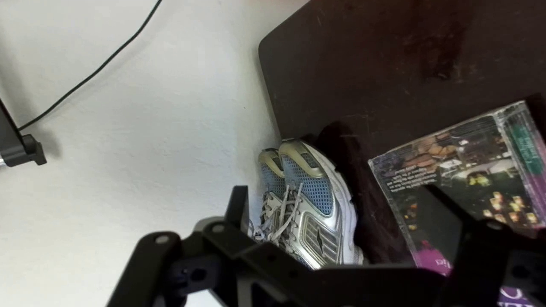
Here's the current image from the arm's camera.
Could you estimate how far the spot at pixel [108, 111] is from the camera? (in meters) 0.52 meters
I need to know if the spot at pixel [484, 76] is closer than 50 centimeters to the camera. yep
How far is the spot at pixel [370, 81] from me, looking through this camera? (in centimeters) 35 centimeters
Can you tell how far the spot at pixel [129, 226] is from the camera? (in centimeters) 54 centimeters
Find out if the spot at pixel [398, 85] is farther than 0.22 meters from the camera yep
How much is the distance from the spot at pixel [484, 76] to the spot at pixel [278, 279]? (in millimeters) 240 millimeters
